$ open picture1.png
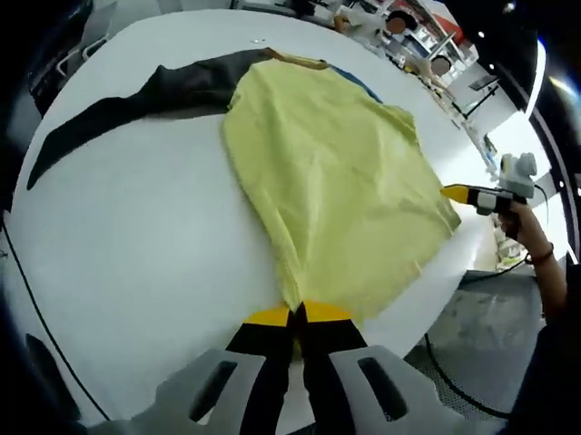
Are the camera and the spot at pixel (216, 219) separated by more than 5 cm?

Yes.

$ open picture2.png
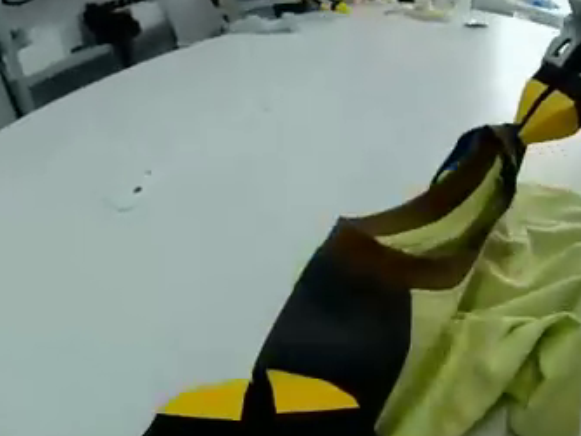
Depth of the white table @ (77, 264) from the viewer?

28.3 cm.

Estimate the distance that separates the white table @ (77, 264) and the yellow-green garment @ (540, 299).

36.4 cm.

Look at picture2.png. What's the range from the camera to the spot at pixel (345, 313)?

13.9 cm.

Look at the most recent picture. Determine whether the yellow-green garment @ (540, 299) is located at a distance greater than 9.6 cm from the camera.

Yes.

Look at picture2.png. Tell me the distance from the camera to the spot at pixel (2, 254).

29.8 cm.

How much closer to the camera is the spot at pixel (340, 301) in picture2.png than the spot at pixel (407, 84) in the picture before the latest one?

45.8 cm.

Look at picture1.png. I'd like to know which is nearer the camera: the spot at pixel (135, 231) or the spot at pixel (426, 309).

The spot at pixel (135, 231).

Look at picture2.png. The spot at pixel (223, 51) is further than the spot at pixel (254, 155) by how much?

46.0 cm.

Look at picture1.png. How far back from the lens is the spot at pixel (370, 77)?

39.5 cm.

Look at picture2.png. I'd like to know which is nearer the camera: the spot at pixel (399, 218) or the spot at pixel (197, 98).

The spot at pixel (399, 218).

